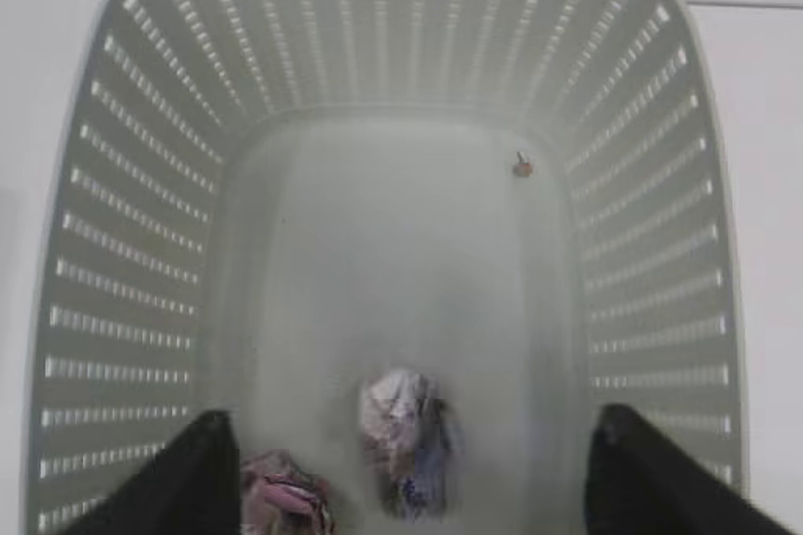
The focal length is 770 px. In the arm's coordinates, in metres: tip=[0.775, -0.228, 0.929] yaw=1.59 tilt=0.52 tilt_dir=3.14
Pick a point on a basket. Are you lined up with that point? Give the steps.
Basket: pixel (384, 64)
Spot straight below the gripper: (398, 381)
Gap right in the image ~ -0.004 m
Gap up in the image ~ 0.103 m
Image right, in the arm's axes = (cos(yaw), sin(yaw)) = (cos(1.59), sin(1.59)) = (-0.019, 1.000)
Image up, in the arm's axes = (-sin(yaw), cos(yaw)) = (-1.000, -0.019)
Move = gap right * image right + gap up * image up = -0.004 * (-0.019, 1.000) + 0.103 * (-1.000, -0.019) = (-0.103, -0.006) m
New position = tip + move = (0.775, -0.228) + (-0.103, -0.006) = (0.672, -0.234) m
Distance to move = sqrt((-0.103)**2 + (-0.006)**2) = 0.103 m
Lined up (within 0.02 m)? 0.103 >= 0.02, so no
